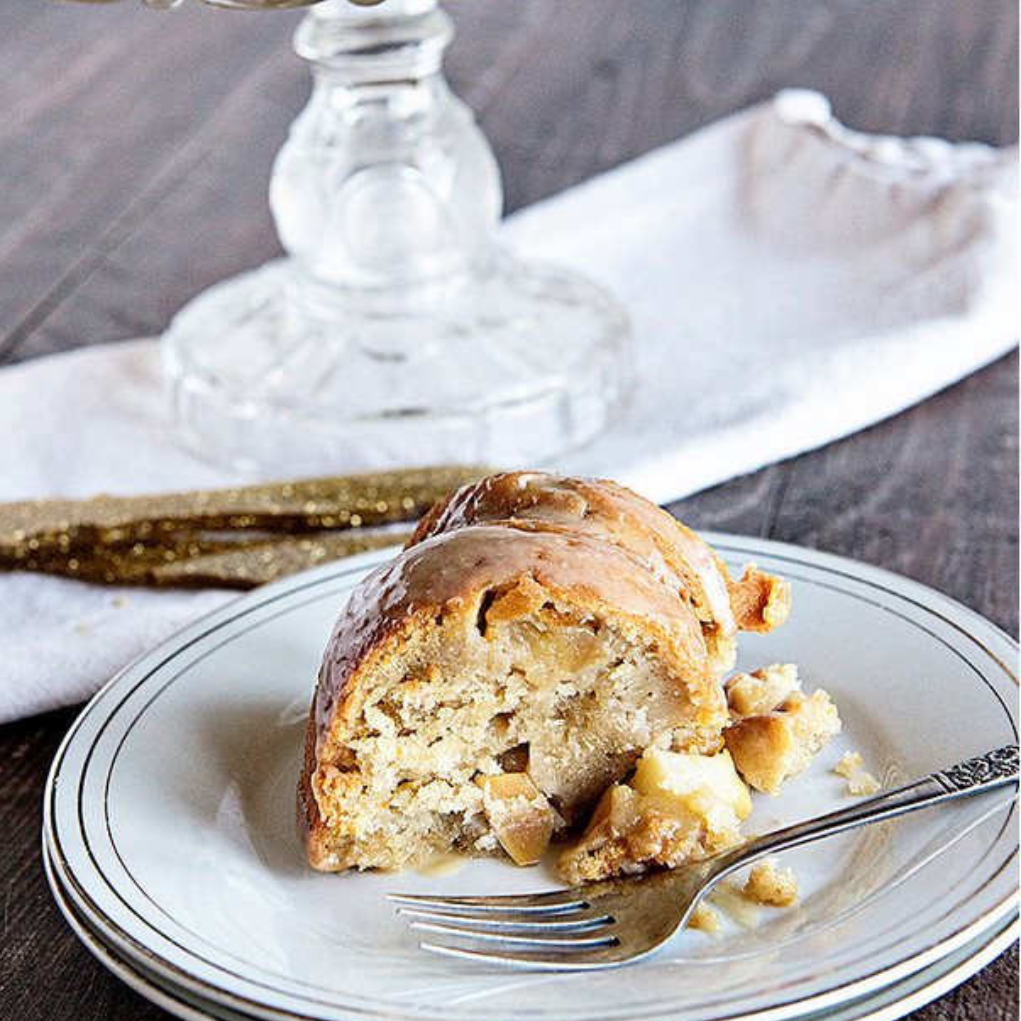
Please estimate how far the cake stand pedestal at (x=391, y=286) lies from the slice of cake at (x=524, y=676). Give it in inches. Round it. Roughly 11 inches in a straight line.
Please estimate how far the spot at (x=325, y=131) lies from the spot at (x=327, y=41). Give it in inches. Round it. Roughly 1 inch in a straight line.
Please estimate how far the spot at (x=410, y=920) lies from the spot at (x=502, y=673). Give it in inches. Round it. Roughly 2 inches in a straight line.
